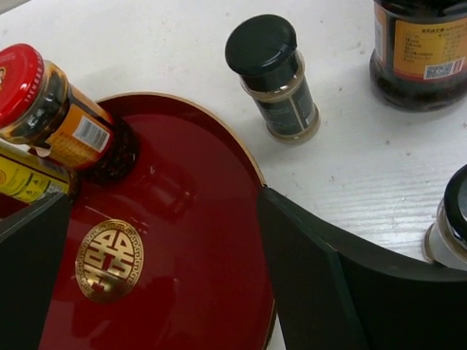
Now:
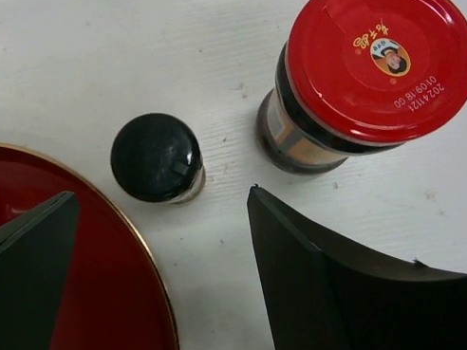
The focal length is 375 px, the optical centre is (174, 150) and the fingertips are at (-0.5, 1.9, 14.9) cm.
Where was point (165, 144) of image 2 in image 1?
[267, 32]
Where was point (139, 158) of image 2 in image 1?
[245, 43]
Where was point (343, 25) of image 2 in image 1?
out of view
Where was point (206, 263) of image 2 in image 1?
[314, 194]
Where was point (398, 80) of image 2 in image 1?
out of view
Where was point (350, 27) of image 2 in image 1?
out of view
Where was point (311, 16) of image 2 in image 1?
out of view
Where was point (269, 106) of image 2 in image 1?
[375, 34]
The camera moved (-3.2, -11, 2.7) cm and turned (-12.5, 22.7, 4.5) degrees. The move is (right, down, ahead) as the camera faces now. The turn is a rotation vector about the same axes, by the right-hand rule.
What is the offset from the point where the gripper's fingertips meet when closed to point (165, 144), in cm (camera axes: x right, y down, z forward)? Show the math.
In image 1: (267, 32)
Lens distortion: small
Without the rotation = (267, 32) rotated by (12.5, -22.7, -4.5) degrees = (103, -66)
Disparity in y = -66 - 144 = -210 px
Pixels from centre = -66 - 150 = -216 px
Depth = (focal length * move down - pixels from centre * move ahead) / disparity = (375 * (-11) - (-216) * 2.7) / (-210) = (-4125 - (-583.2)) / (-210) = -3541.8 / (-210) = 16.9 cm
Right of the camera = (x - centre x) * depth / focal length = (165 - 174) * 16.9 / 375 = -0.4 cm
Down from the camera = (y - centre y) * depth / focal length = (144 - 150) * 16.9 / 375 = -0.3 cm
Offset = (right, down, depth) - fingertips = (-0.4, -0.3, 16.9) - (-0.5, 1.9, 14.9) = (0.1, -2.2, 2.0) cm
Would the fingertips close on that exact spot? no
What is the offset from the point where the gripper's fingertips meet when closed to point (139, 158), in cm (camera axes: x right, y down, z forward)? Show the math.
In image 1: (245, 43)
Lens distortion: small
Without the rotation = (245, 43) rotated by (12.5, -22.7, -4.5) degrees = (80, -55)
Disparity in y = -55 - 158 = -213 px
Pixels from centre = -55 - 150 = -205 px
Depth = (focal length * move down - pixels from centre * move ahead) / disparity = (375 * (-11) - (-205) * 2.7) / (-213) = (-4125 - (-553.5)) / (-213) = -3571.5 / (-213) = 16.8 cm
Right of the camera = (x - centre x) * depth / focal length = (139 - 174) * 16.8 / 375 = -1.6 cm
Down from the camera = (y - centre y) * depth / focal length = (158 - 150) * 16.8 / 375 = 0.4 cm
Offset = (right, down, depth) - fingertips = (-1.6, 0.4, 16.8) - (-0.5, 1.9, 14.9) = (-1.1, -1.5, 1.9) cm
Would the fingertips close on that exact spot? no
